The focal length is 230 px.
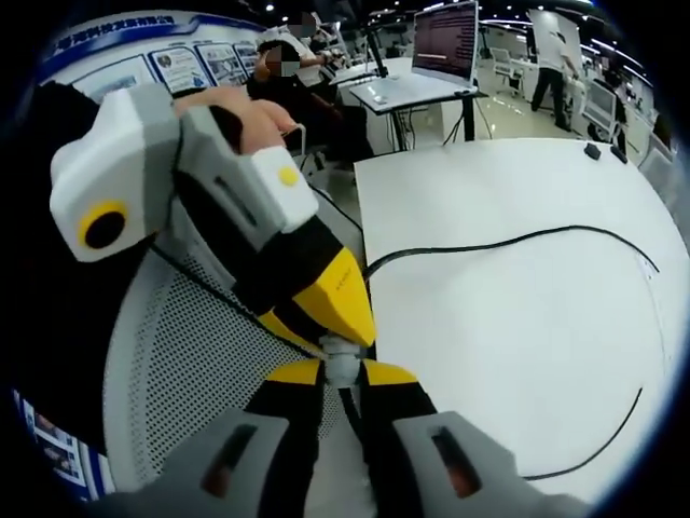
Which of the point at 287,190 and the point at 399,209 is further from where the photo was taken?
the point at 399,209

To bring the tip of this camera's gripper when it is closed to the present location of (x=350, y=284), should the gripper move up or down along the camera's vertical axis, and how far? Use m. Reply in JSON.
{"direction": "up", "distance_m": 0.053}

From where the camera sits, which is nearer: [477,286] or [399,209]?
[477,286]

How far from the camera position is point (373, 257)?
13.59 inches

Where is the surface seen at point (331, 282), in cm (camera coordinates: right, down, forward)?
(-0.5, 0.8, 8.4)

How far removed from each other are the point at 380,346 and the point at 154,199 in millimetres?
264

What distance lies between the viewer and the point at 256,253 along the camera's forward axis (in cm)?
8.5

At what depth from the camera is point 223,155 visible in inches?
2.54

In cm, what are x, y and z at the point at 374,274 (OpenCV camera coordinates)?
(4.3, 1.8, 32.6)

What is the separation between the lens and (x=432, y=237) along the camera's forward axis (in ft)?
1.09

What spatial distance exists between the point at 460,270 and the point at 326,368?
25.4cm

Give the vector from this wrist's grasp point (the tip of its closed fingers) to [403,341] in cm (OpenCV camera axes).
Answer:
(6.7, 3.5, 13.2)

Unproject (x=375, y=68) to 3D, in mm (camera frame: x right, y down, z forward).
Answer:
(185, -1153, 987)

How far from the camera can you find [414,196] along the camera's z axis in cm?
39.9

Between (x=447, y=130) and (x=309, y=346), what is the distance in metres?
2.14

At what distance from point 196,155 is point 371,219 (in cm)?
34.6

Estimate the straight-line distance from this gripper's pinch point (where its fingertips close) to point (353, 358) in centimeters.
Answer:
2.3

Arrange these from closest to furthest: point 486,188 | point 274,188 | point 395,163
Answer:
point 274,188 < point 486,188 < point 395,163

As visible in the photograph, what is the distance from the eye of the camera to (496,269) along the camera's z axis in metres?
0.27

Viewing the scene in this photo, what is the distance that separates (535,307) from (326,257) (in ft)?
0.97

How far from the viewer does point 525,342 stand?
0.20 metres

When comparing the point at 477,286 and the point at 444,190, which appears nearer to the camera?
the point at 477,286

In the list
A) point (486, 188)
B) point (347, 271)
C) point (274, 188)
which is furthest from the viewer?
point (486, 188)

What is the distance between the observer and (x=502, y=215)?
0.32 m

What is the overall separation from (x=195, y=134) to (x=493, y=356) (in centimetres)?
31.5

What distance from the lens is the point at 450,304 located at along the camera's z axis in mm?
266

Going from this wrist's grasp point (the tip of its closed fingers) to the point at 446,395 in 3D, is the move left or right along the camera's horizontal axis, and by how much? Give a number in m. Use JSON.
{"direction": "right", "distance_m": 0.109}
